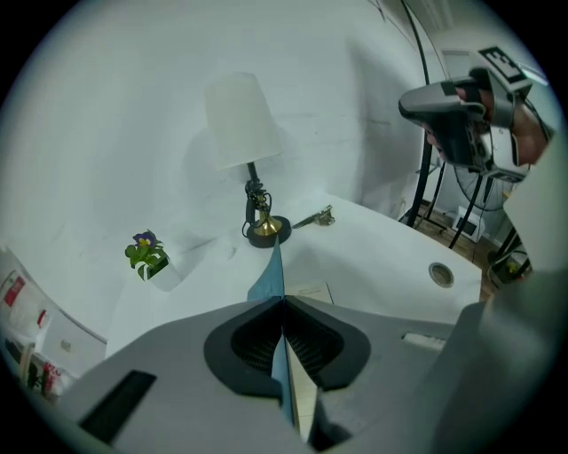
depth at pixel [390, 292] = 19 centimeters
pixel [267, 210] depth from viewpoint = 35 centimeters
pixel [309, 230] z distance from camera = 38 centimeters
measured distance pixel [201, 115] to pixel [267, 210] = 33 centimeters
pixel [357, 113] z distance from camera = 48 centimeters
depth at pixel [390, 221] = 34 centimeters
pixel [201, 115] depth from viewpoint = 26 centimeters
